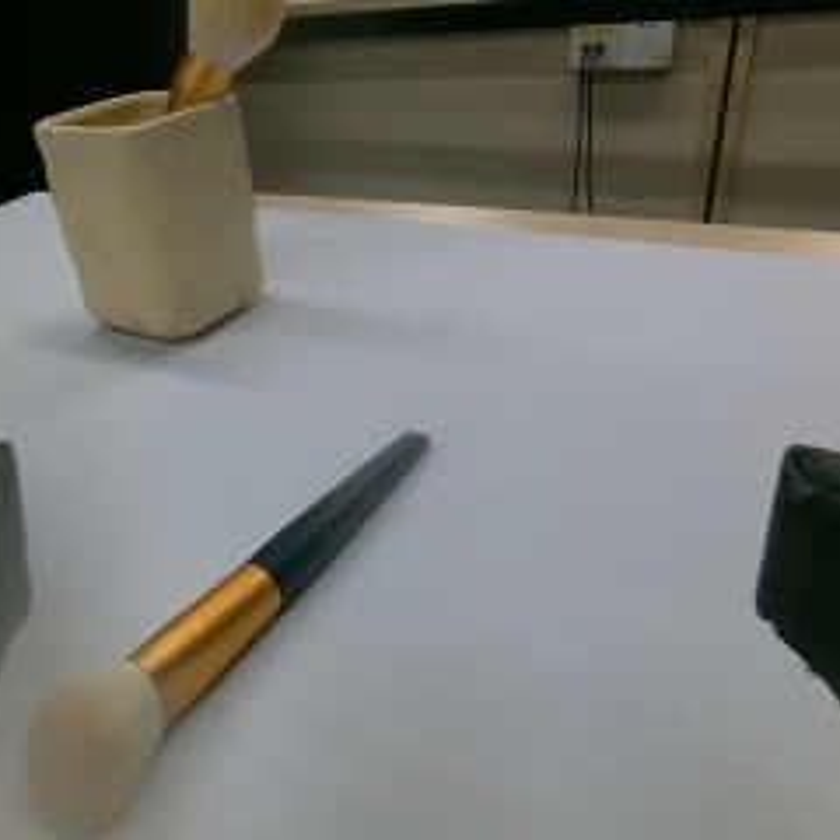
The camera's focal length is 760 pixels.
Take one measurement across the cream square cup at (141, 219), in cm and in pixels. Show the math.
Real size ≈ 9.8 cm
Opposite edges: (63, 241), (249, 191)
Size in pixels = √((249 - 63)² + (241 - 191)²) = 193 px
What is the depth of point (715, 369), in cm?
31.1
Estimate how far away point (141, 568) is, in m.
0.249
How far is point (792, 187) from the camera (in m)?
1.299
